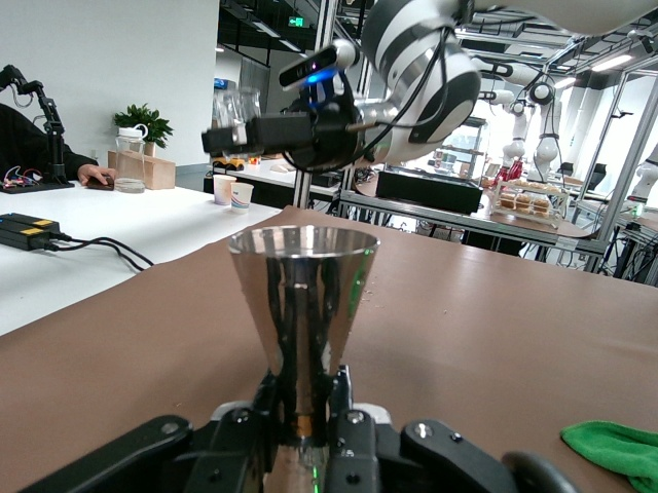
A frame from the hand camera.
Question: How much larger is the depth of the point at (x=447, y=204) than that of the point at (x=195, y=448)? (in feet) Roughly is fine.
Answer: 6

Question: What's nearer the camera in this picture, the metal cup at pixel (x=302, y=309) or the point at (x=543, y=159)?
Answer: metal cup at pixel (x=302, y=309)

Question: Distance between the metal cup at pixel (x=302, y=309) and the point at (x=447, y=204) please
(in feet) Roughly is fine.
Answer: 6

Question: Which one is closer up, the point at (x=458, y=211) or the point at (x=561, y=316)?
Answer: point at (x=561, y=316)

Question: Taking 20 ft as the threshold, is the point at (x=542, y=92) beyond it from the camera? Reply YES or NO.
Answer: NO

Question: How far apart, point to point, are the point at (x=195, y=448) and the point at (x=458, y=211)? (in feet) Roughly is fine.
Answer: 6

